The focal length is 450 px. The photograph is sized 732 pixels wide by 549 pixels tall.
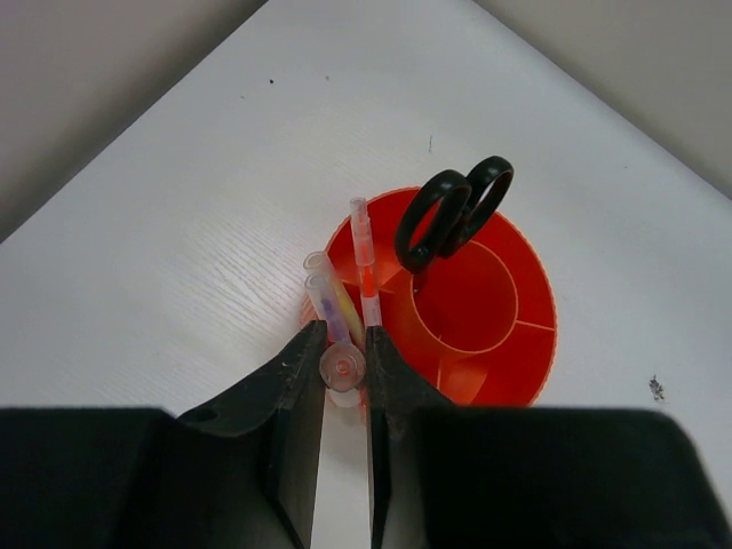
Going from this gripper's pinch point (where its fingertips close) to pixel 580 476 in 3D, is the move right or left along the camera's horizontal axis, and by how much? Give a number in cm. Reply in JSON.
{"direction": "right", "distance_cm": 2.1}

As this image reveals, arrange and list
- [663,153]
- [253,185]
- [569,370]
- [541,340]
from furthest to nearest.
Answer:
[663,153] > [569,370] > [253,185] > [541,340]

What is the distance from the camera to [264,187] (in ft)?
1.134

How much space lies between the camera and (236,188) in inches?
13.35

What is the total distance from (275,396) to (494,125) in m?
0.410

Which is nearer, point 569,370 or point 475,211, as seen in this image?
point 475,211

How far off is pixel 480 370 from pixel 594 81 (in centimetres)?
36.4

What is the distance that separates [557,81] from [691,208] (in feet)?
0.645

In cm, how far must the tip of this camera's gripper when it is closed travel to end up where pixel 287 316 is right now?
17.9

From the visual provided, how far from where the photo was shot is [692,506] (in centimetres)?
3.0

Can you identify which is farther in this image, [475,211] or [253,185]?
[253,185]

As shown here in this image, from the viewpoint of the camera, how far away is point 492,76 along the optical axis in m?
0.447

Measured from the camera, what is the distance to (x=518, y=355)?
0.924ft

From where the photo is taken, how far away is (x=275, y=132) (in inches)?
14.26

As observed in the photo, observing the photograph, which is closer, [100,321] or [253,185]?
[100,321]

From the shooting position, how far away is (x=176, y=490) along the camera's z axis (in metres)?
0.041

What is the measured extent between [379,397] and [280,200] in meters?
0.282

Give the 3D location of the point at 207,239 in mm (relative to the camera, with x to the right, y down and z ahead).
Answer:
(-111, -30, 322)

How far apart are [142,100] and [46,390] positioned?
0.225 metres

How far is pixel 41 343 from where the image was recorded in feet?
0.903

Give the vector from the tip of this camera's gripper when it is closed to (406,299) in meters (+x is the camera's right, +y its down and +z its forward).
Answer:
(0.028, -0.008, 0.075)

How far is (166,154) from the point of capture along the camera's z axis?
33.2 cm

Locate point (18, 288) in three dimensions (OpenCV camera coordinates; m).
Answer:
(-0.218, 0.005, 0.281)

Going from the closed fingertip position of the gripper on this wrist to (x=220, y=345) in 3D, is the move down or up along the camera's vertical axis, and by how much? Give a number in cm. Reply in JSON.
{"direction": "down", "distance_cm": 2.7}

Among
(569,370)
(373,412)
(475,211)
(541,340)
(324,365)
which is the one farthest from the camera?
(569,370)

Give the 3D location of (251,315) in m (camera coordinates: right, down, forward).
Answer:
(-0.078, 0.024, 0.315)

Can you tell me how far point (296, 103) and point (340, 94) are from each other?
0.041 meters
